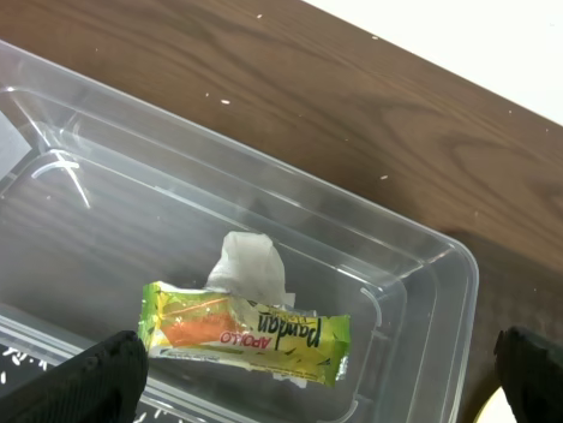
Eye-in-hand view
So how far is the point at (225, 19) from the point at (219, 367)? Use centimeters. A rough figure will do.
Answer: Roughly 34 cm in a straight line.
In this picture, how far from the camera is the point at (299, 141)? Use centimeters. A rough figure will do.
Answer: 36 cm from the camera.
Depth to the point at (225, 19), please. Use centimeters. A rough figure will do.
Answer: I'd say 42 cm.
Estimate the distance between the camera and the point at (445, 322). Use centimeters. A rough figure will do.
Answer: Maybe 22 cm.
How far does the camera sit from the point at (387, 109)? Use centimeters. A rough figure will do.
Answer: Somewhere near 39 cm.
